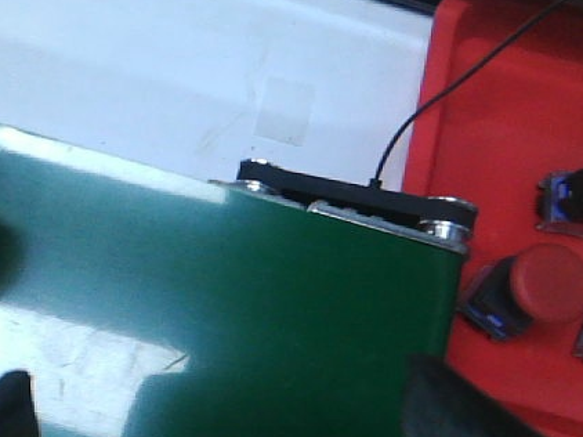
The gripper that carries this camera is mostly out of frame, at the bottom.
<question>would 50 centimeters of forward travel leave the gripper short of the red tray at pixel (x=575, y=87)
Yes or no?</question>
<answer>no</answer>
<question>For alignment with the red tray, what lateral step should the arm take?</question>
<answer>right by 21.4 centimeters</answer>
